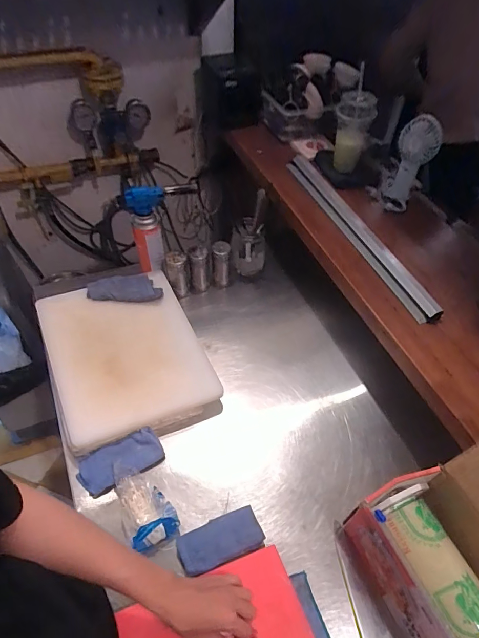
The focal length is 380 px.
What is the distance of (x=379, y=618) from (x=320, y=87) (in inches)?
50.80

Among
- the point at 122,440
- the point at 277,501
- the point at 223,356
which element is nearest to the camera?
the point at 277,501

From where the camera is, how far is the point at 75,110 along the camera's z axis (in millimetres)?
1222

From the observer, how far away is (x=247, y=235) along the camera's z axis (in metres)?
0.983

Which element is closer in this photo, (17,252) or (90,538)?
(90,538)

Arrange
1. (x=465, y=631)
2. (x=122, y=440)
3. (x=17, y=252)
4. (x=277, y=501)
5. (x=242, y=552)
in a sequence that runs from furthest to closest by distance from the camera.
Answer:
1. (x=17, y=252)
2. (x=122, y=440)
3. (x=277, y=501)
4. (x=242, y=552)
5. (x=465, y=631)

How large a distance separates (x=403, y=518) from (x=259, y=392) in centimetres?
38.7

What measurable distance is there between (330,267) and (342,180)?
339mm

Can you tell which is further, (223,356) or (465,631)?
(223,356)

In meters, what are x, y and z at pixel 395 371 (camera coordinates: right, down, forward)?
(0.579, 0.211, 1.377)

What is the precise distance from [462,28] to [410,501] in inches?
54.74

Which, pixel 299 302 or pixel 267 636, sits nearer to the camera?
pixel 267 636

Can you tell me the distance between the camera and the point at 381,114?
1.629m

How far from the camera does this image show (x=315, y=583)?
54.0cm

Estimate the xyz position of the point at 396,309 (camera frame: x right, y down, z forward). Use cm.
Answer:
(30.3, -0.7, 74.1)

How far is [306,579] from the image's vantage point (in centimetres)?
54.5

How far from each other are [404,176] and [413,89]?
753 millimetres

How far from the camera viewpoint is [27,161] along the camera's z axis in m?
1.439

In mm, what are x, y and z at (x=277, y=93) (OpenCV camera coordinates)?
(107, -566, 1171)

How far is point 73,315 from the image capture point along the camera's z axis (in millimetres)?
892

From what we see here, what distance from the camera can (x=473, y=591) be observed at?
17.78 inches

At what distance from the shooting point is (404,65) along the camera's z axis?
147.7cm

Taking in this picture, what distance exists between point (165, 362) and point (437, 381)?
544mm
